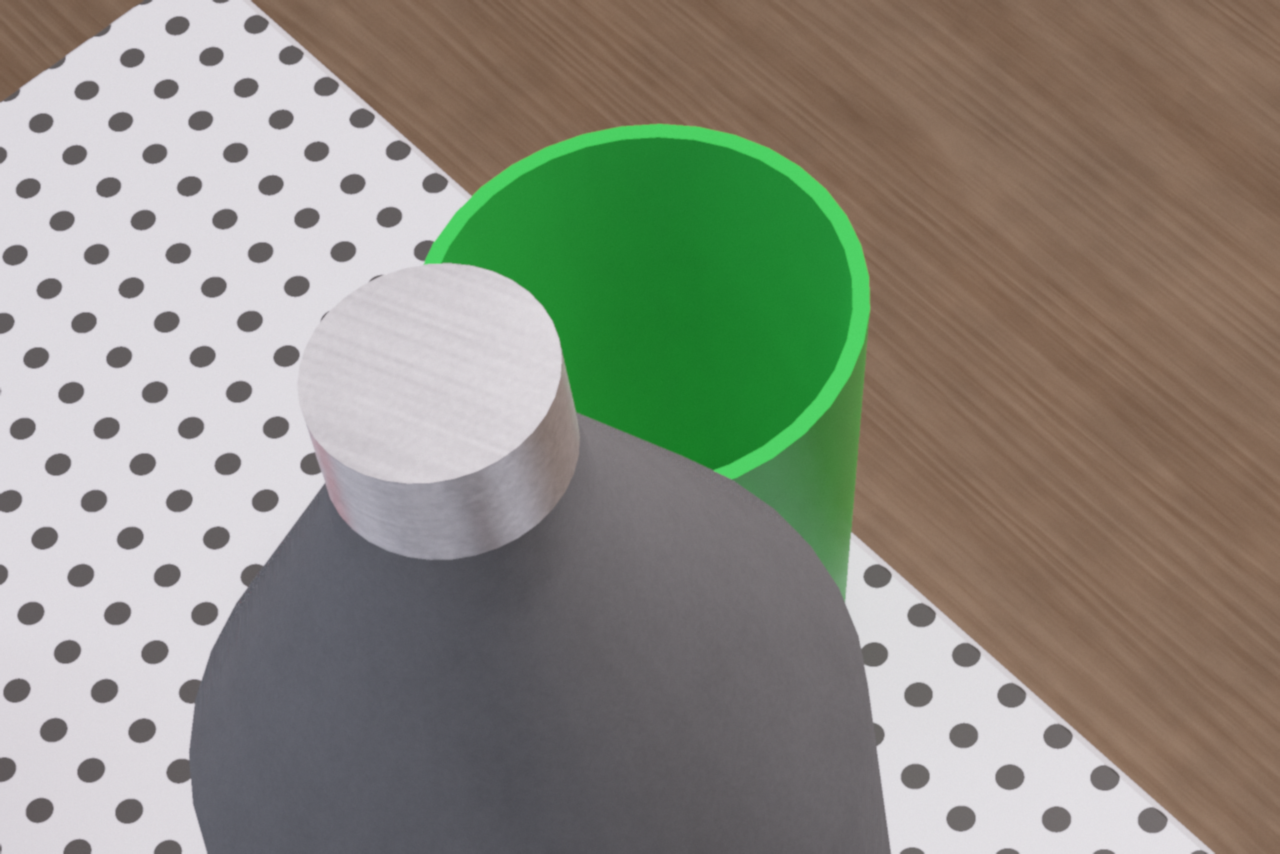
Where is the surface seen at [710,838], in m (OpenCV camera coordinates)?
(0.009, 0.050, 0.486)

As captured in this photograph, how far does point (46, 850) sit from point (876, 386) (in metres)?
1.157

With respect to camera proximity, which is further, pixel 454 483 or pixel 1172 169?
pixel 1172 169

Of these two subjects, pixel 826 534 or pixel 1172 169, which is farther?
pixel 1172 169

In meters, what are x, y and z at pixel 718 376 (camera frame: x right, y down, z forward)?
(0.015, -0.010, 0.777)

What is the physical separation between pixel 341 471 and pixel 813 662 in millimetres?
81

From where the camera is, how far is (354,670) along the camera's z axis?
1.552 feet

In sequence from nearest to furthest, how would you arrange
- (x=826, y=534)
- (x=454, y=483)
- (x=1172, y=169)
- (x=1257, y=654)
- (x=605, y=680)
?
(x=454, y=483), (x=605, y=680), (x=826, y=534), (x=1257, y=654), (x=1172, y=169)

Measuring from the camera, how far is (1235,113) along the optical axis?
197.8 centimetres

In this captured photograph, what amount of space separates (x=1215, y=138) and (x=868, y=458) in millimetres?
248

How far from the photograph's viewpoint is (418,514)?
0.448 meters

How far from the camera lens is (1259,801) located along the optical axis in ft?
5.790

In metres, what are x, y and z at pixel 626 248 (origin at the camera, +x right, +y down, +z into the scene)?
(-0.003, -0.033, 0.751)

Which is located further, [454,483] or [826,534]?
[826,534]

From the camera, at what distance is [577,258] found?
2.460ft

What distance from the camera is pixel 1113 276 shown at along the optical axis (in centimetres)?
193.2

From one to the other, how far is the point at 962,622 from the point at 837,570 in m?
1.087

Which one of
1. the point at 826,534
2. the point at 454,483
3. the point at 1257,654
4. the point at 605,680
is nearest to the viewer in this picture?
the point at 454,483

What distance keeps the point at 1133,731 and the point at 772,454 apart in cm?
112.9

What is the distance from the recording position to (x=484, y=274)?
0.457 meters

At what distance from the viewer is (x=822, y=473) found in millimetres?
710

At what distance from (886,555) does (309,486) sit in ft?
3.453

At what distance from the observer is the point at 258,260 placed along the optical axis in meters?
0.857
